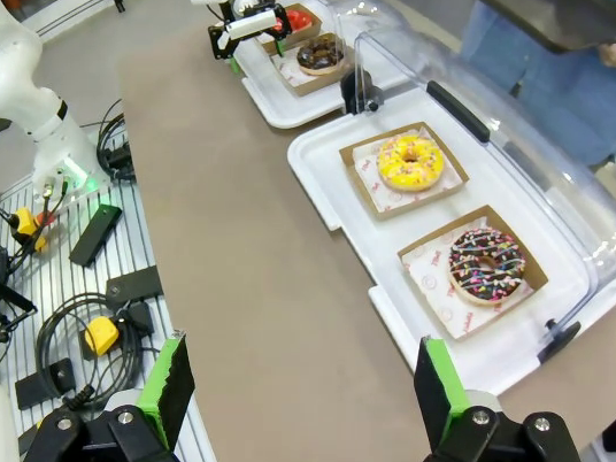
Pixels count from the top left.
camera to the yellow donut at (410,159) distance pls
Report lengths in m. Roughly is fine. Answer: Roughly 0.56m.
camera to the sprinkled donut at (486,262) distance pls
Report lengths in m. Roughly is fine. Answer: Roughly 0.43m.
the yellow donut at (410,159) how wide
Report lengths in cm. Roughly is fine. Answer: 9cm, roughly.
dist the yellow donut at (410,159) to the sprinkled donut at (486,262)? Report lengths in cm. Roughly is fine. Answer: About 19cm, straight-line.
